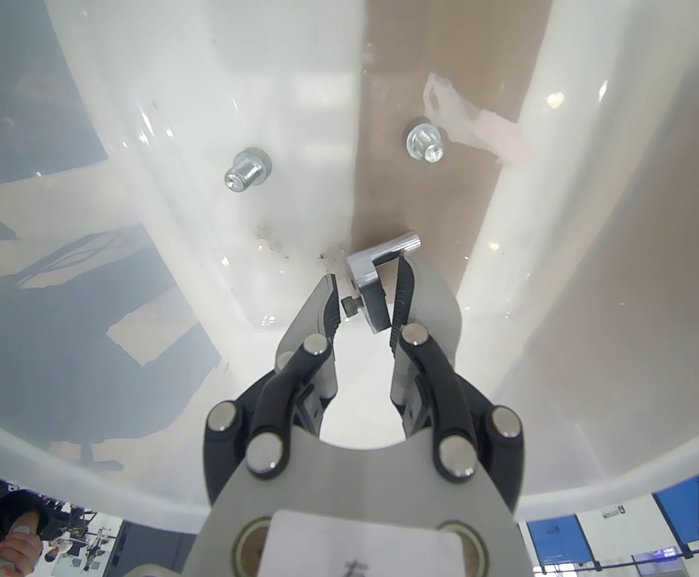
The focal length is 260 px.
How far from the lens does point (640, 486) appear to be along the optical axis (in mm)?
93

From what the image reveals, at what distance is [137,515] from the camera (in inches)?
3.11

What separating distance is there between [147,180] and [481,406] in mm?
149

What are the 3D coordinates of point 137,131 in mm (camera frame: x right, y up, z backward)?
(-86, 55, -91)

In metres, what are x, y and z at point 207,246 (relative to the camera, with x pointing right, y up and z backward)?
(-0.077, 0.015, -0.126)

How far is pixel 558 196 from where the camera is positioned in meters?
0.12

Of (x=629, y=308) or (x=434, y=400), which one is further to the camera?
(x=629, y=308)

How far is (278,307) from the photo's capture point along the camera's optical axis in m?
0.16

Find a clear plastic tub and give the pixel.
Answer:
(99, 264)

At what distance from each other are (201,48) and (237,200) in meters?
0.05

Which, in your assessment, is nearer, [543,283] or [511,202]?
[511,202]

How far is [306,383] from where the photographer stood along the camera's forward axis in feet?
0.25

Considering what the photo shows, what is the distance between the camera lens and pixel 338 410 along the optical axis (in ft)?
0.83

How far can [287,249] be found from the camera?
0.428 feet

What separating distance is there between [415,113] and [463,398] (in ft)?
0.32

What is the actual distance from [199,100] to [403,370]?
4.67 inches

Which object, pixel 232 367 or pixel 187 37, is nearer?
pixel 187 37

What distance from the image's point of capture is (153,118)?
89mm
